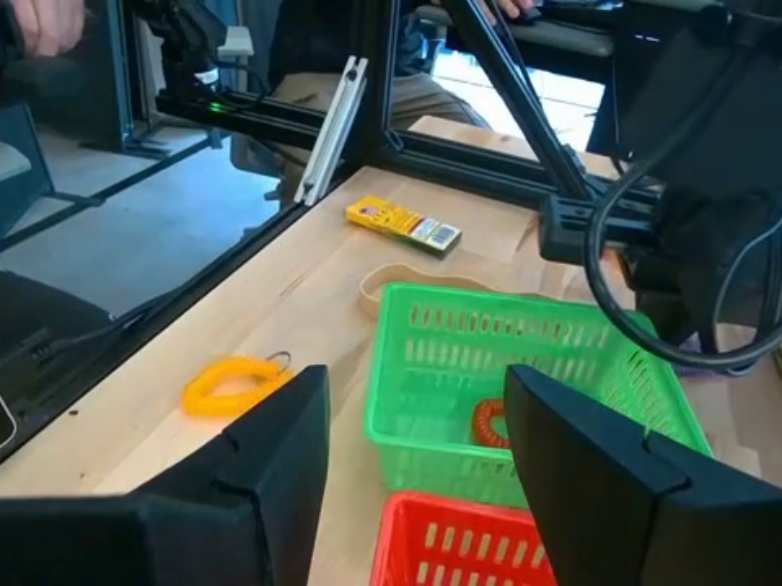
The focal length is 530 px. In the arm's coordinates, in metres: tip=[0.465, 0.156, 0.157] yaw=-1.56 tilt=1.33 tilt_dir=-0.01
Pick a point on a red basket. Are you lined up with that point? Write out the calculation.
Red basket: pixel (452, 542)
Going straight down, the gripper lands: below the picture
Offset right in the picture ≈ 0.025 m
Offset up in the picture ≈ 0.036 m
Picture right, in the arm's axes = (cos(yaw), sin(yaw)) = (cos(-1.56), sin(-1.56)) = (0.011, -1.000)
Picture up, in the arm's axes = (-sin(yaw), cos(yaw)) = (1.000, 0.011)
Move = offset right × picture right + offset up × picture up = 0.025 × (0.011, -1.000) + 0.036 × (1.000, 0.011) = (0.036, -0.025) m
Goal = tip + move = (0.465, 0.156) + (0.036, -0.025) = (0.501, 0.131) m
Length of the move = √(0.036² + (-0.025)²) = 0.044 m
Lined up (within 0.02 m)? 0.044 ≥ 0.02, so no
